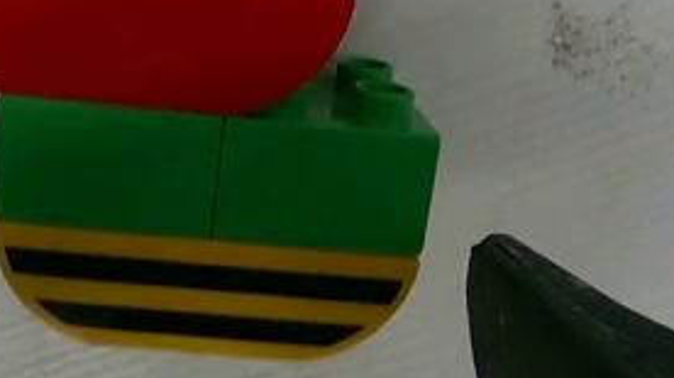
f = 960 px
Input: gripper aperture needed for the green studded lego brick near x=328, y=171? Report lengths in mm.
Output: 30 millimetres
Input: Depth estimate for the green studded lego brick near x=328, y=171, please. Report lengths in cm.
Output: 13.6 centimetres
